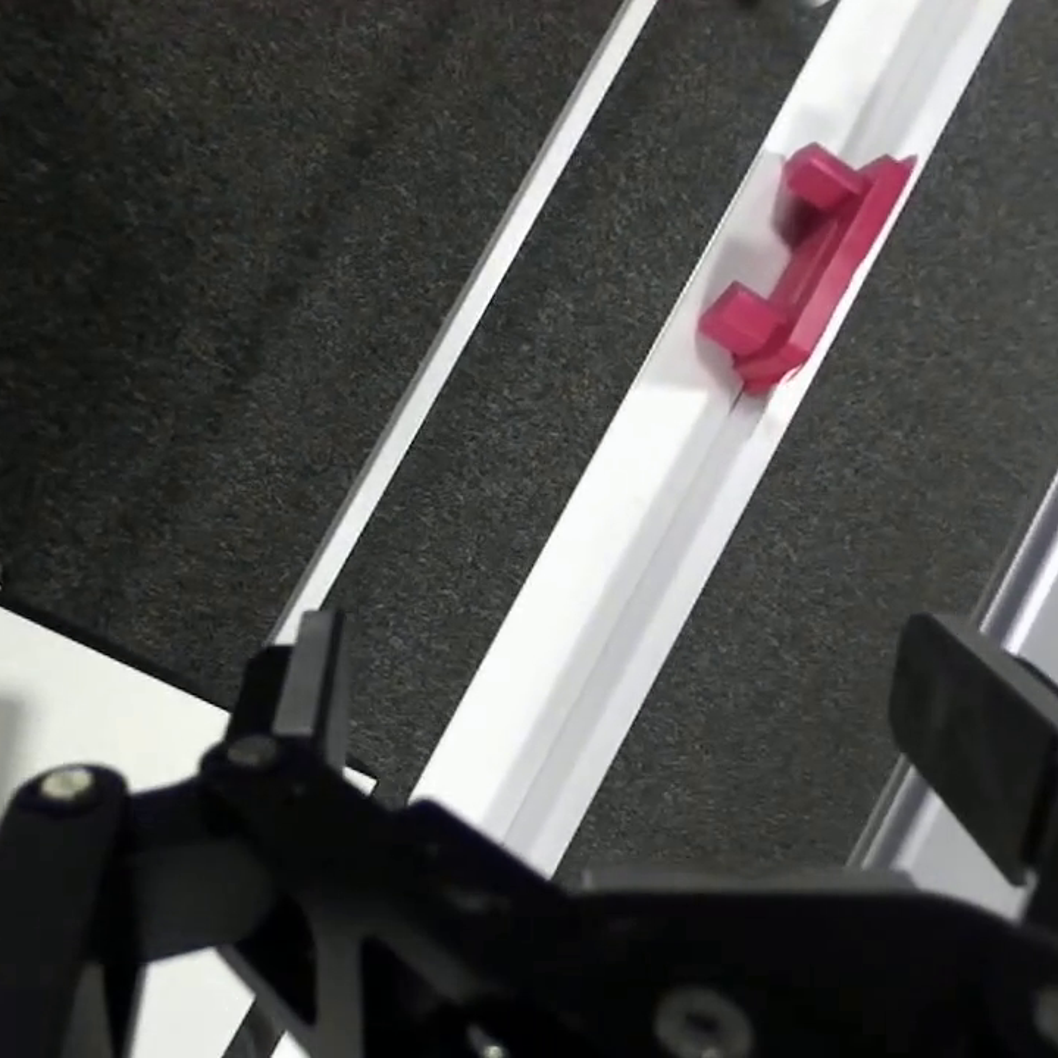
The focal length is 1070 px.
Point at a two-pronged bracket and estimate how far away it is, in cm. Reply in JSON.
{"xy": [832, 275], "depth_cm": 56.7}
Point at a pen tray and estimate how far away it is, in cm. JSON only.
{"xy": [609, 588], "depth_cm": 56.0}
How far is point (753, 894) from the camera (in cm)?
10.1
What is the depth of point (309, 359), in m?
1.116
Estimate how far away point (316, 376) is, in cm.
112.2
